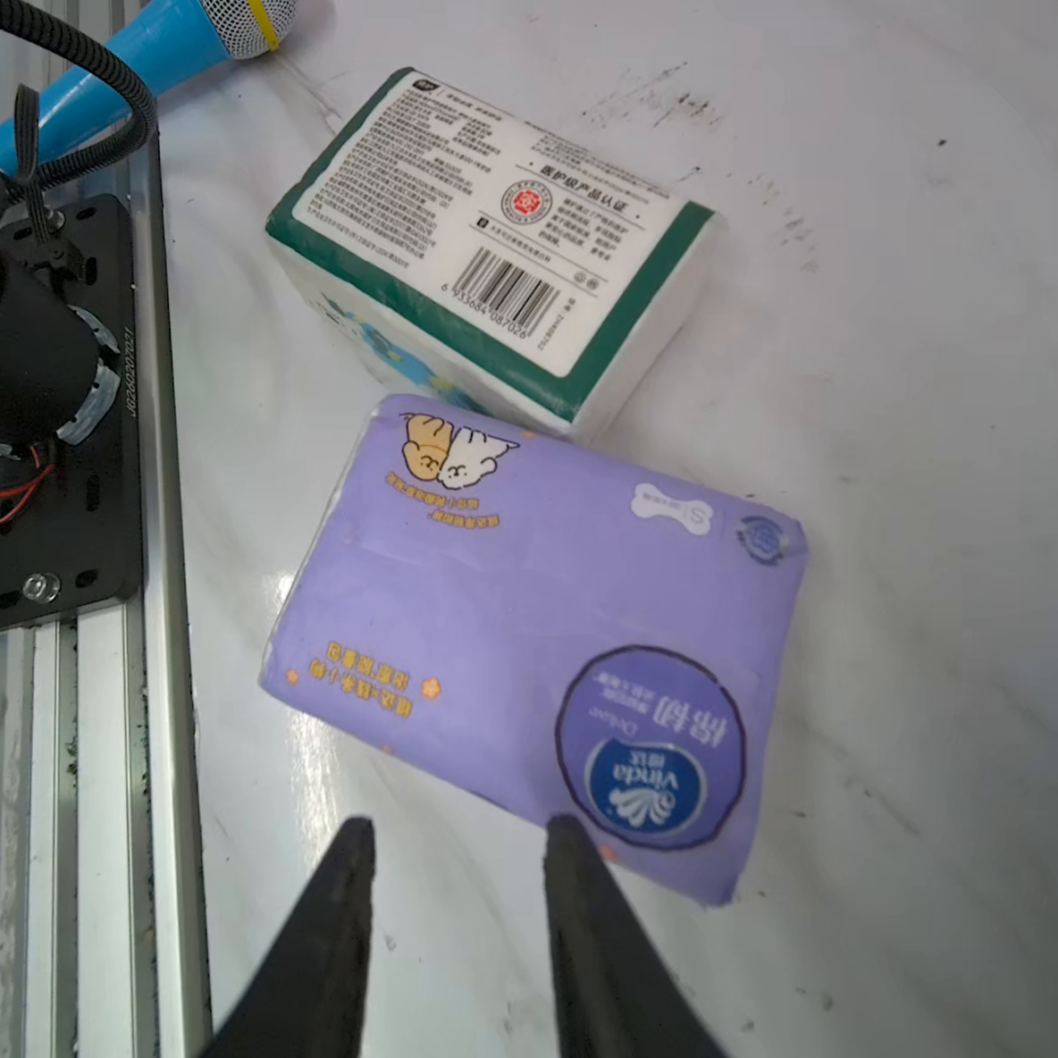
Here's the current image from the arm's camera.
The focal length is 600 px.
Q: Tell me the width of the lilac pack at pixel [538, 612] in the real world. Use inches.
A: 5.1in
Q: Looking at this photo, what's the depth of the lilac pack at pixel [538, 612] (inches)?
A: 6.4in
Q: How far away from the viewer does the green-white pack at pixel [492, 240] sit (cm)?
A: 20.0cm
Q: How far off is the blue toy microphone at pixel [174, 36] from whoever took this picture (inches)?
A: 11.7in
